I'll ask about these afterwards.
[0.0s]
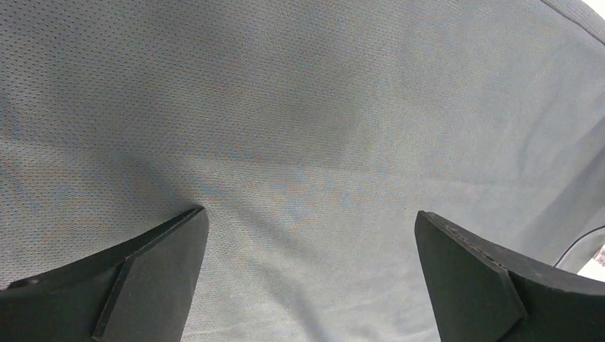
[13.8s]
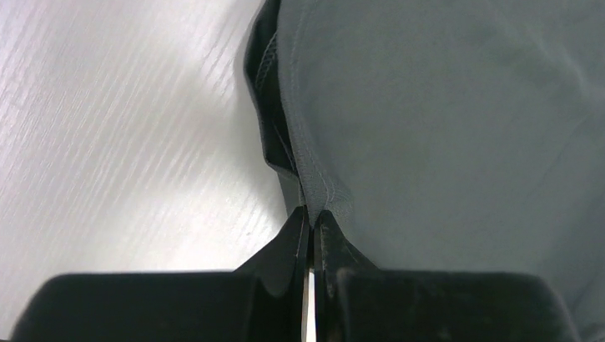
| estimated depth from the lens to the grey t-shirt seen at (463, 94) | 9.0 inches |
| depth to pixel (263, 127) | 7.3 inches |
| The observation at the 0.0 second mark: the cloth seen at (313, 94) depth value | 5.7 inches |
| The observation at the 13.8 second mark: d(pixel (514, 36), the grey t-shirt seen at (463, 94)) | 1.9 inches |
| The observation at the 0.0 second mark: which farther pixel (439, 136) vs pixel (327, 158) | pixel (439, 136) |
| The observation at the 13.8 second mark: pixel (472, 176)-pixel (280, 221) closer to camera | pixel (280, 221) |
